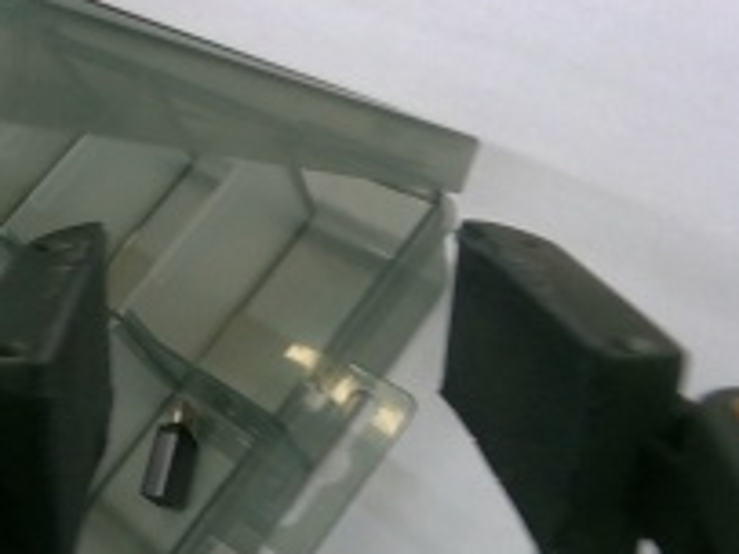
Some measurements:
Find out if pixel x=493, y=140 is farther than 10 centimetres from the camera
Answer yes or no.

Yes

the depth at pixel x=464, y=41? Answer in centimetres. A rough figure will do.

26 centimetres

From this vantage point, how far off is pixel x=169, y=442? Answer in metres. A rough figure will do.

0.19 metres

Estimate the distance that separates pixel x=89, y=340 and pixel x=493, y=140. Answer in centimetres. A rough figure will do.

17 centimetres

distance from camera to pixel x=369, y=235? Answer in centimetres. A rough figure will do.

23 centimetres

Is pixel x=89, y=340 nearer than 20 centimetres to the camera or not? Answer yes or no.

Yes

